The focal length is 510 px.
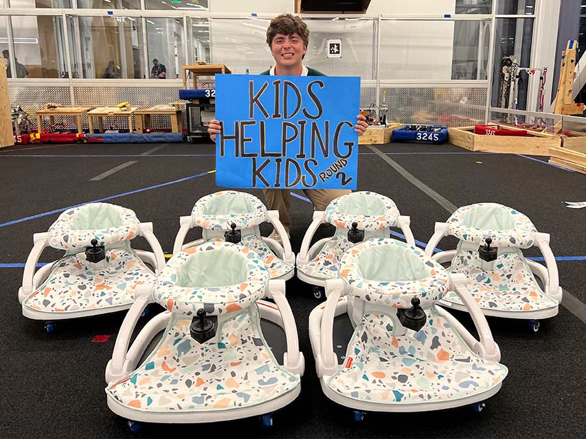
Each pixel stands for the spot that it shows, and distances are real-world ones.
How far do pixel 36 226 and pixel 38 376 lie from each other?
2.14 meters

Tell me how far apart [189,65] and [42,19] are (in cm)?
336

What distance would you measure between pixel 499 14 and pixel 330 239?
9.15 m

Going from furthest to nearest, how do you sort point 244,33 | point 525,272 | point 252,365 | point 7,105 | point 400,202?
1. point 244,33
2. point 7,105
3. point 400,202
4. point 525,272
5. point 252,365

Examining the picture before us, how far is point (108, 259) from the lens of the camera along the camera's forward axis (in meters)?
2.41

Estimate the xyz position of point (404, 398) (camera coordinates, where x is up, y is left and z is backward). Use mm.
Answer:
(-528, -331, -1510)

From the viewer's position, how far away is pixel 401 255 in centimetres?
188

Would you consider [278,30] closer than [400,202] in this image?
Yes

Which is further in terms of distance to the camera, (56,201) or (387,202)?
(56,201)

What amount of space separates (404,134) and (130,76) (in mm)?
5467

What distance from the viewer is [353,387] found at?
60.8 inches

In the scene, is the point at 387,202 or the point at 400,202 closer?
the point at 387,202

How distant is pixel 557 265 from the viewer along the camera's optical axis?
289 centimetres

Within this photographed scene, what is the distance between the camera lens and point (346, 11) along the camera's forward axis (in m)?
9.15

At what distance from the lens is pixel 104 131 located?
929 cm

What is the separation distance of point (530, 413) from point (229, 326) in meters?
1.01

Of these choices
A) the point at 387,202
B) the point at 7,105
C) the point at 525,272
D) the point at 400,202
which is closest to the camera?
the point at 525,272

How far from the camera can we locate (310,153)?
2907 mm

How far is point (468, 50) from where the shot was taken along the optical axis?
9.92 metres

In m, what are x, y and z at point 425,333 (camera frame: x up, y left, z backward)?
(-0.39, -0.45, -1.73)

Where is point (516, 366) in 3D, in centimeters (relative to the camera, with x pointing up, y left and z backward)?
(-54, -83, -189)

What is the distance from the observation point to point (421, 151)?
24.4 ft

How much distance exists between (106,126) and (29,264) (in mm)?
7783
